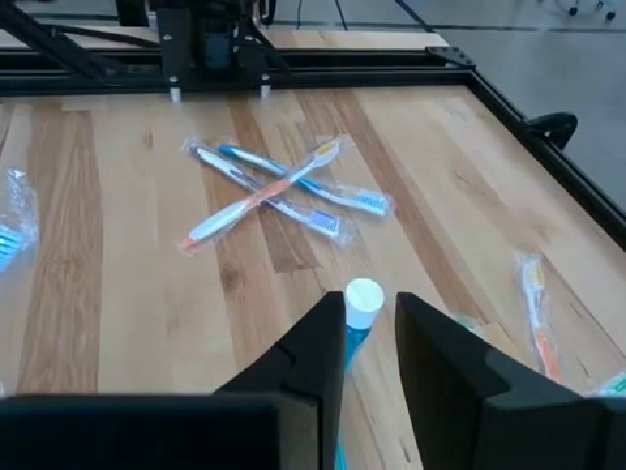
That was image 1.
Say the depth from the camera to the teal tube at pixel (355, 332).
246 millimeters

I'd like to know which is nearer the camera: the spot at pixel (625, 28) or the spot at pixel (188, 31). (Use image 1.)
the spot at pixel (188, 31)

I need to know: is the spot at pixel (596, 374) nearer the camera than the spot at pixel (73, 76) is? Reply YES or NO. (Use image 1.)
YES

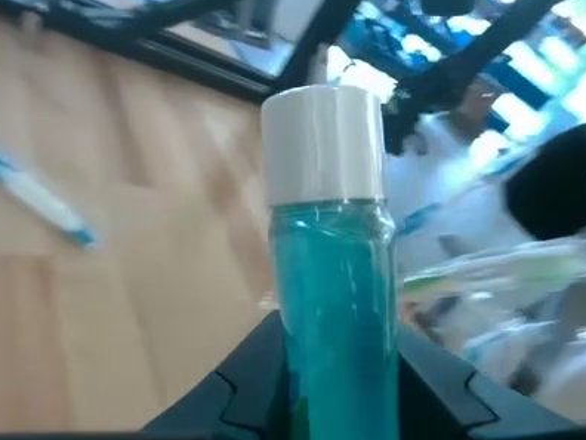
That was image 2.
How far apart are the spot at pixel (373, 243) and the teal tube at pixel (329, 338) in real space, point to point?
18 millimeters

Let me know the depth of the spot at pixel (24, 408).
201 millimeters

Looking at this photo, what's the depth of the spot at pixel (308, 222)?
82 millimeters

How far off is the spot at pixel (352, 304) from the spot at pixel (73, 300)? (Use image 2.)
221 millimeters

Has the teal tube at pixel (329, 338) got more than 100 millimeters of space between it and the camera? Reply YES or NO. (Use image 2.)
NO

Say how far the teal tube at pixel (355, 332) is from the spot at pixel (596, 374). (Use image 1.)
217 millimeters

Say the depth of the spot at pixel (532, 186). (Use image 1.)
477 millimeters

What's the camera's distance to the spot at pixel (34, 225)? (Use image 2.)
277 millimeters

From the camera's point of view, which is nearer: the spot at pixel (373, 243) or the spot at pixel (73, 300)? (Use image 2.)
the spot at pixel (373, 243)

